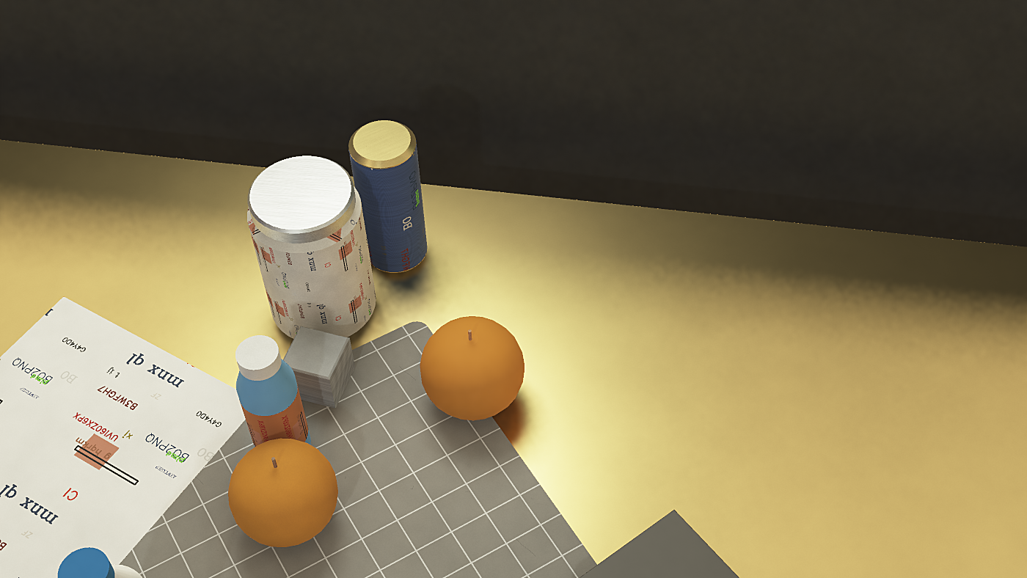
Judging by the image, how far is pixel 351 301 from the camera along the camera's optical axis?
40.38 inches

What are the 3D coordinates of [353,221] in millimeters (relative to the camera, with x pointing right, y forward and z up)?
(-121, 979, 51)

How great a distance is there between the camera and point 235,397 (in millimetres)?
1024

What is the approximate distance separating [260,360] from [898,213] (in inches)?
25.81

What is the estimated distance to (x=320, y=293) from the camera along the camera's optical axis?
100.1 centimetres

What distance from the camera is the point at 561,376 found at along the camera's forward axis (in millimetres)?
1033

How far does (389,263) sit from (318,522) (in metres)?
0.260

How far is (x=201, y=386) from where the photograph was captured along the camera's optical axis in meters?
1.032

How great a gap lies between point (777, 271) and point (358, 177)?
0.361 meters

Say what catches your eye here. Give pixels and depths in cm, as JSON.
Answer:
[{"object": "jar", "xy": [312, 246], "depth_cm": 96.3}, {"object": "block", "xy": [320, 365], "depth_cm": 99.2}]

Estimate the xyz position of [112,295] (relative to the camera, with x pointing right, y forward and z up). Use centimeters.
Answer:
(-33.7, 109.3, -0.6)

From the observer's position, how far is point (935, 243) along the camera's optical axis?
43.86 inches

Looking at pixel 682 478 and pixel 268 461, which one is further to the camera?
pixel 682 478

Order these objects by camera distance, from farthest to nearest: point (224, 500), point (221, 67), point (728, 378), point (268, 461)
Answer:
point (221, 67) > point (728, 378) > point (224, 500) > point (268, 461)

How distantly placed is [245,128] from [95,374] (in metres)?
0.350

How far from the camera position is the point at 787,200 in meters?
1.255

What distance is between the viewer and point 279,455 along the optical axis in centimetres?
90.8
